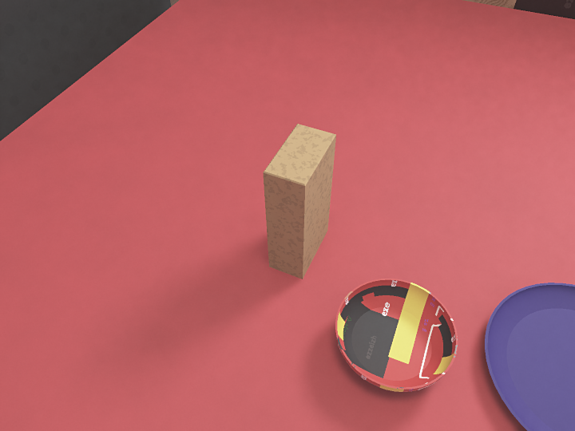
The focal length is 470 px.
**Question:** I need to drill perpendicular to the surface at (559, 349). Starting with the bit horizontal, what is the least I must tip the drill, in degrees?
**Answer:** 90°

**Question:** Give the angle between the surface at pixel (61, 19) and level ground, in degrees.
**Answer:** 90°

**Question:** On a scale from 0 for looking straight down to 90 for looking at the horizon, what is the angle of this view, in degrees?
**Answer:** 41°

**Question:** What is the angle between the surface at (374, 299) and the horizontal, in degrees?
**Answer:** 43°

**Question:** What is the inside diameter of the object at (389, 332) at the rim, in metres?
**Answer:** 0.082 m

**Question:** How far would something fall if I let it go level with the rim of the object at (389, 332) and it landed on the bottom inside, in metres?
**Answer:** 0.019 m

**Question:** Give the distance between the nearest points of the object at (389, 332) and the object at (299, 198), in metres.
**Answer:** 0.044 m

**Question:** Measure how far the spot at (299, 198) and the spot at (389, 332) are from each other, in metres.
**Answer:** 0.123 m

